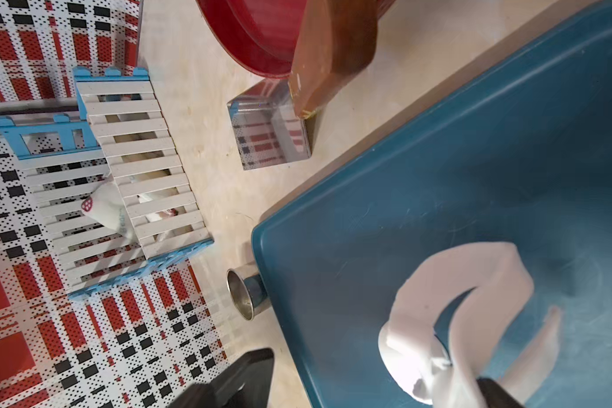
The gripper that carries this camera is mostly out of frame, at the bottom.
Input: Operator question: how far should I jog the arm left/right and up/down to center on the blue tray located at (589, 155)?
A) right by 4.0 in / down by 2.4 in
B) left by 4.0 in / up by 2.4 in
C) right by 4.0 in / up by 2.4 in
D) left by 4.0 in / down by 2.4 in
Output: C
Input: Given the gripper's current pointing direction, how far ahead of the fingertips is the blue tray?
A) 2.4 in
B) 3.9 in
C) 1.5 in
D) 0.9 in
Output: A
